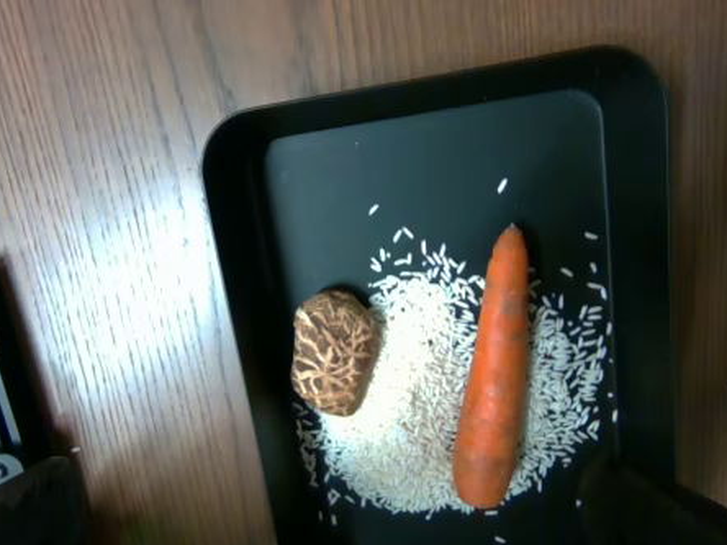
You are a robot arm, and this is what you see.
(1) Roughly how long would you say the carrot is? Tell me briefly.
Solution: It measures roughly 13.7 cm.
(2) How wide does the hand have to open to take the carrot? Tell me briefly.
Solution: 2.4 cm wide.
